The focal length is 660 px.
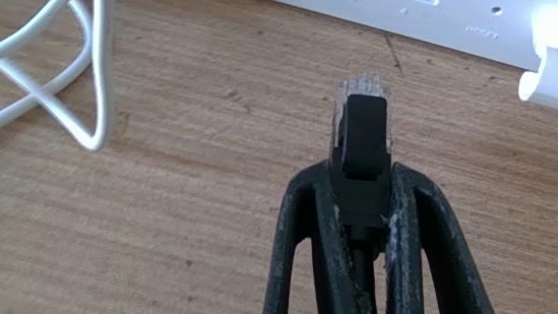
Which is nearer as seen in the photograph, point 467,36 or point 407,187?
point 407,187

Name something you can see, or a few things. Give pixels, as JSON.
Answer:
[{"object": "ethernet cable", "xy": [360, 125]}]

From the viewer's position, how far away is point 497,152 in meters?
0.161

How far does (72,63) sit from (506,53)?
0.108m

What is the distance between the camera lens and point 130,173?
15.2 centimetres

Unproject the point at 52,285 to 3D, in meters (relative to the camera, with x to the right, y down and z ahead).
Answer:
(-0.047, 0.027, 0.138)

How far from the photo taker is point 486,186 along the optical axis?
15.6cm

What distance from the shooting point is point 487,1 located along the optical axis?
0.521 feet

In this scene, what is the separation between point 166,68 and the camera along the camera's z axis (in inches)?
6.55

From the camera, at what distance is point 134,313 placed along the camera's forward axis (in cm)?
13.6

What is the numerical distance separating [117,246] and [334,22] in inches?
3.19

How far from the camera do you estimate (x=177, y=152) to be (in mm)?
155

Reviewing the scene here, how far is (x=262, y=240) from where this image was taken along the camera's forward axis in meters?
0.146

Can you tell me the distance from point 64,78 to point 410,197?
0.092 metres

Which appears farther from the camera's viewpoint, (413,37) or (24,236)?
(413,37)

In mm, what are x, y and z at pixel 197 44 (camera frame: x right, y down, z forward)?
(-20, -28, 170)

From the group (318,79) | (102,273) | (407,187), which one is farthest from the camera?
(318,79)

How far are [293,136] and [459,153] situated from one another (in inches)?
1.60
